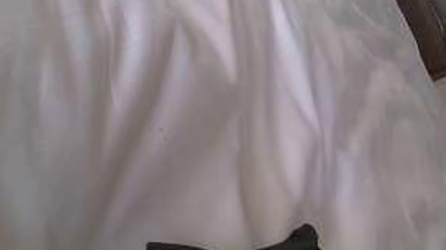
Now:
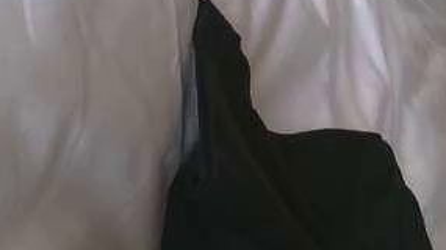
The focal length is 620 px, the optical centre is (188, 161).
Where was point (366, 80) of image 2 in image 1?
[290, 132]
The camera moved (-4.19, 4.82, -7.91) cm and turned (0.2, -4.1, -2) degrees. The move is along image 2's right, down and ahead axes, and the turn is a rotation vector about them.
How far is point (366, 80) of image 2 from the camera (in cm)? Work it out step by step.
Match in image 1: (290, 132)
Lens distortion: small
With the camera's turn undone = (290, 132) rotated by (-0.2, 4.1, 2) degrees = (337, 138)
Shift in y = 138 − 80 = 58 px
Pixels from centre = 138 − 161 = -23 px
Depth = (focal length × move down − pixels from centre × move ahead) / shift = (620 × 4.82 − (-23) × (-7.91)) / 58 = (2988.4 − 181.93) / 58 = 2806.47 / 58 = 48.4 cm
